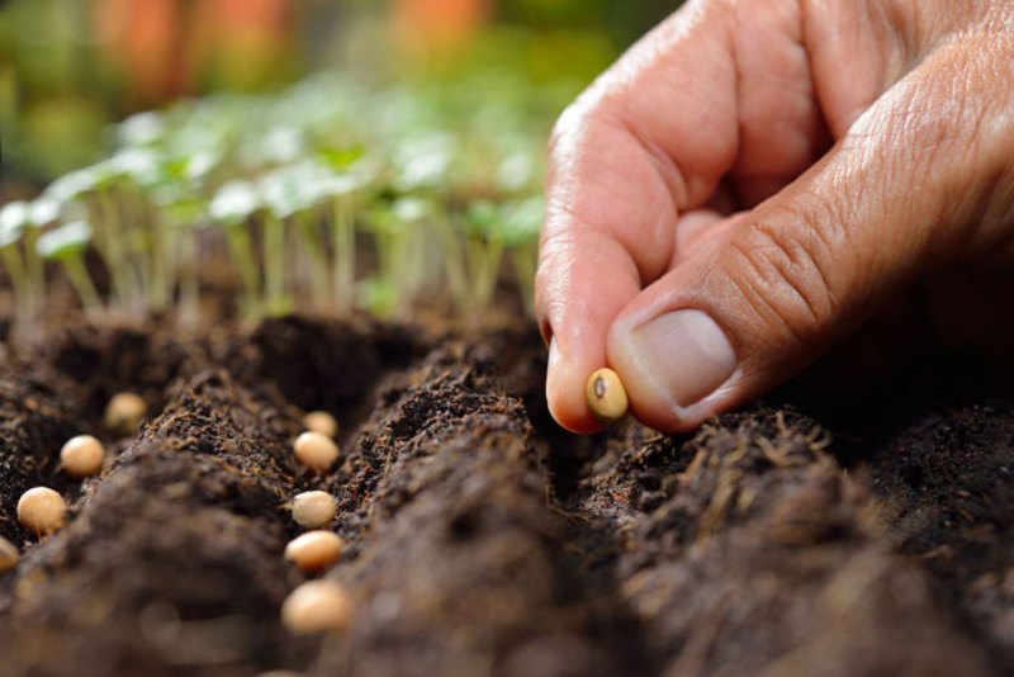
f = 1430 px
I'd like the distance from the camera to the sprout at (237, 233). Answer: 12.2 inches
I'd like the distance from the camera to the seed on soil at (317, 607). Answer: 7.1 inches
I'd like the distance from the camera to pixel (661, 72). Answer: 10.4 inches
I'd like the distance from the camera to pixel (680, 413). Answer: 8.7 inches
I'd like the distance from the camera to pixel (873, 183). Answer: 8.4 inches
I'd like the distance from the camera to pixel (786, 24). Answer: 10.2 inches
